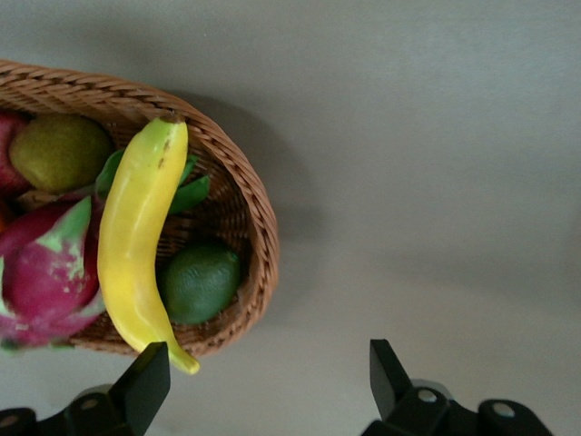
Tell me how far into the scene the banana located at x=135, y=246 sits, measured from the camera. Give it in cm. About 24.3 centimetres.
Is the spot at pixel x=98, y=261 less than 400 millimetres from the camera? Yes.
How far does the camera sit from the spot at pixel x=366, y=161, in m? About 0.302 metres.
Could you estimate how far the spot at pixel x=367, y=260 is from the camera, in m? About 0.335 metres.
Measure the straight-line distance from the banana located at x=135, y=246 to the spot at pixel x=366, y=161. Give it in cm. About 19.5 centimetres.
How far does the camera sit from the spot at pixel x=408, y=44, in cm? About 26.8 centimetres.
